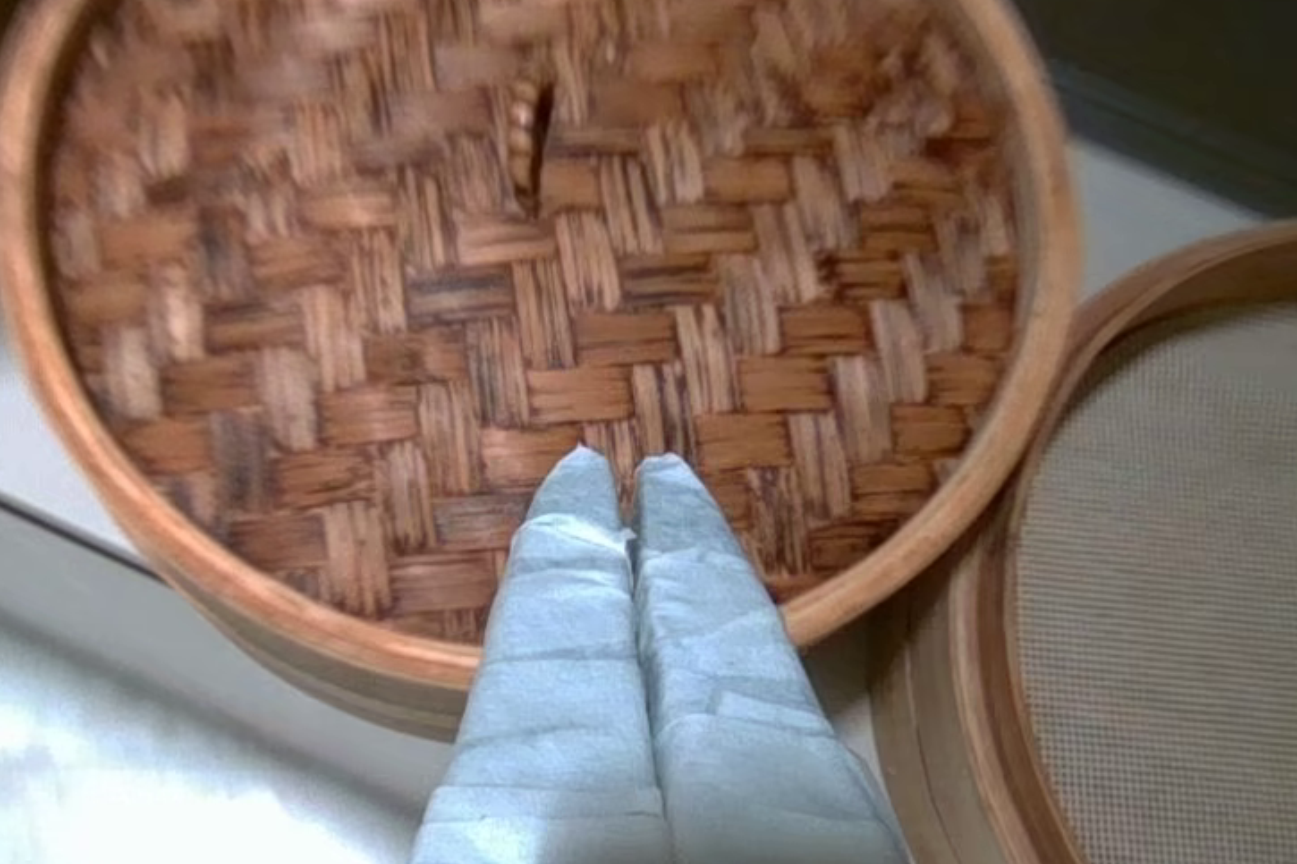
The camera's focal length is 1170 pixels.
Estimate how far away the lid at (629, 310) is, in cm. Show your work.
Real size ≈ 25.2 cm
Endpoints: (2, 310), (1072, 310)
Apparent size = 1072 − 2 = 1070 px
Depth = focal length × real size / apparent size = 1170 × 25.2 / 1070 = 27.6 cm
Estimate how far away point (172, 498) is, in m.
0.265
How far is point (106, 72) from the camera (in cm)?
30.2
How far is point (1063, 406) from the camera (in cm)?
34.2
